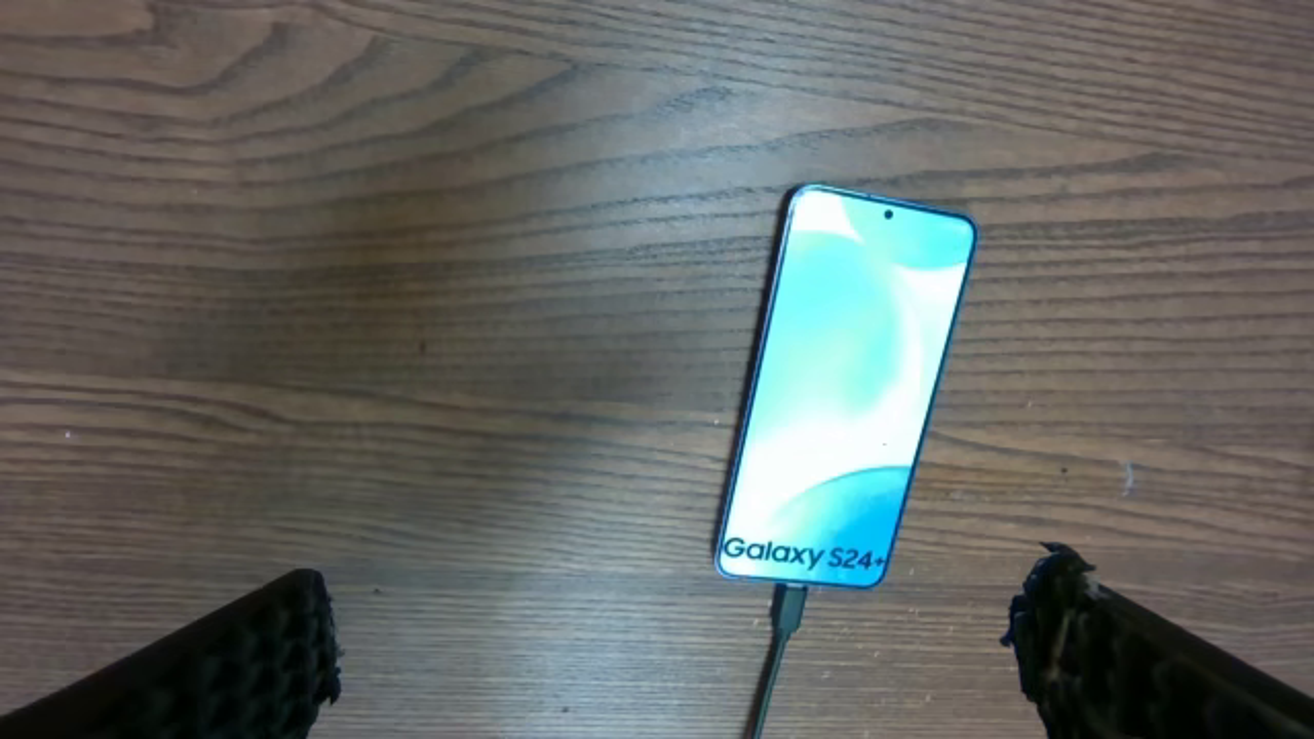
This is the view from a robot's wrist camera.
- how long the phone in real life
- About 15.6 centimetres.
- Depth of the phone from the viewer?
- About 24.7 centimetres.
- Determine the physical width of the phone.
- About 7.4 centimetres.
